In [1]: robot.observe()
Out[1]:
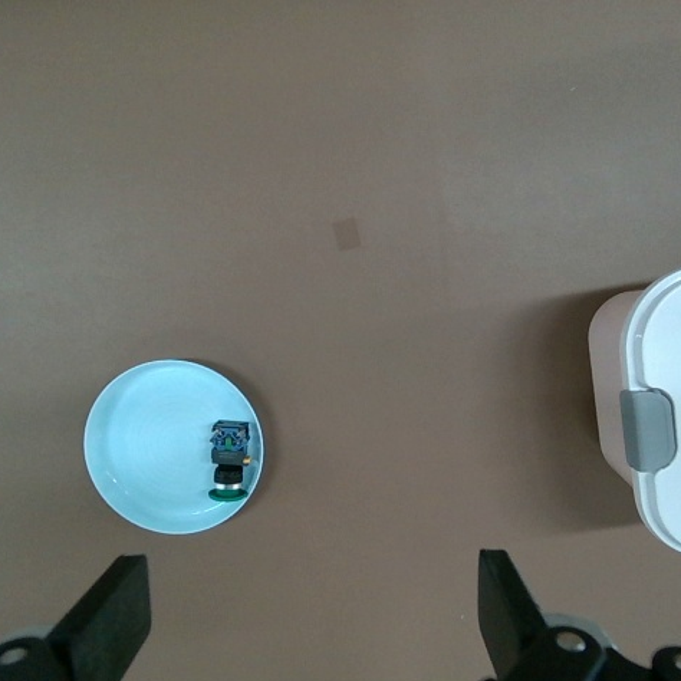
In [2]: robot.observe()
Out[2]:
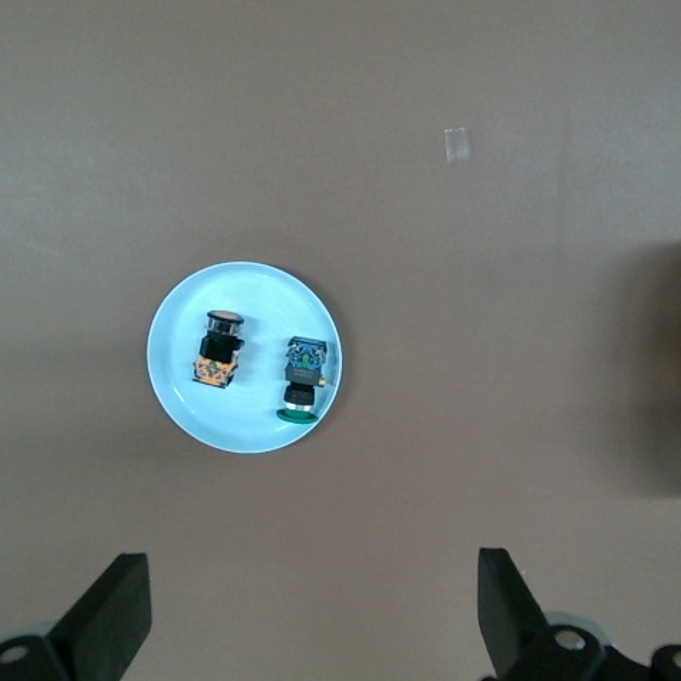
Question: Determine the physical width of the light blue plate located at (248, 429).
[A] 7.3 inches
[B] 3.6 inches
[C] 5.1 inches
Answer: A

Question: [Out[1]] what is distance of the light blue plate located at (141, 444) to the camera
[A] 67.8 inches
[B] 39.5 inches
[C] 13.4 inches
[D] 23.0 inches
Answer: D

